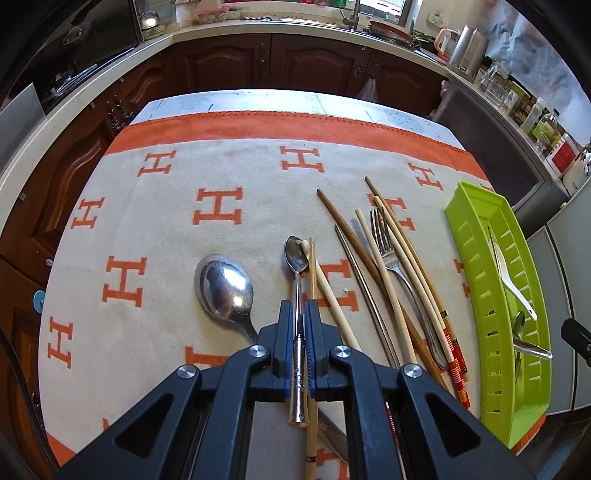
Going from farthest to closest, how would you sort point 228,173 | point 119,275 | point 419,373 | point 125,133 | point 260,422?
1. point 125,133
2. point 228,173
3. point 119,275
4. point 260,422
5. point 419,373

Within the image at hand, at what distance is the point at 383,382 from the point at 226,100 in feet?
1.374

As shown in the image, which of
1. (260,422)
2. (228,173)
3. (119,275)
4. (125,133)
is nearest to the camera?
(260,422)

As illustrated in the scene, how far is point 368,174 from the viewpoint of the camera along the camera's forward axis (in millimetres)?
247

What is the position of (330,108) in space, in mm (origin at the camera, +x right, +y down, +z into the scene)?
(62, -243, 329)

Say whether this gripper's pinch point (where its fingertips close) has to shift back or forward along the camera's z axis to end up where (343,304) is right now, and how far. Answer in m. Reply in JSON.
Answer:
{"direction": "forward", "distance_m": 0.041}

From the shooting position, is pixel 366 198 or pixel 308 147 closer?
pixel 366 198

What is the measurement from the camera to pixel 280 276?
0.177 metres

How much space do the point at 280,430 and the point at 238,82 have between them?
3.100ft

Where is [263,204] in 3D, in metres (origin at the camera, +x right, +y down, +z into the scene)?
(-0.029, -0.043, 0.208)

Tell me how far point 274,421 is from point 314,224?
0.166 m

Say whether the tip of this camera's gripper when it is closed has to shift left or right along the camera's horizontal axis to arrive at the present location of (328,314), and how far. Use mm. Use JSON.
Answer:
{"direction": "right", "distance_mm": 26}

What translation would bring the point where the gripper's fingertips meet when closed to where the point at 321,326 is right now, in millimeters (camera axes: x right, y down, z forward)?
(13, -1, -33)

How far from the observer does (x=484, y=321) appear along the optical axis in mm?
160

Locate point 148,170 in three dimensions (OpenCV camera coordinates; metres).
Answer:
(-0.173, -0.096, 0.217)

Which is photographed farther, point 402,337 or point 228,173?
point 228,173

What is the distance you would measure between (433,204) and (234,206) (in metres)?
0.233

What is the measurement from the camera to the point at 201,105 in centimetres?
30.3

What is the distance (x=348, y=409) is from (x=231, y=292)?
0.110 metres

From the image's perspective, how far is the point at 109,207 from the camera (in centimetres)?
18.8

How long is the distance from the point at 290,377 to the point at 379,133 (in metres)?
0.347

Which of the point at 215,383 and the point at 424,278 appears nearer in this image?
the point at 215,383

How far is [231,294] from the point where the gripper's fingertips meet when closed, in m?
0.047

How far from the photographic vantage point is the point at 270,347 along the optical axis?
0.086 meters

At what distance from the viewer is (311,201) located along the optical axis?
0.216 metres

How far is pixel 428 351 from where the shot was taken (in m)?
0.156

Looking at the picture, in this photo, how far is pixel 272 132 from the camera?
0.871 ft
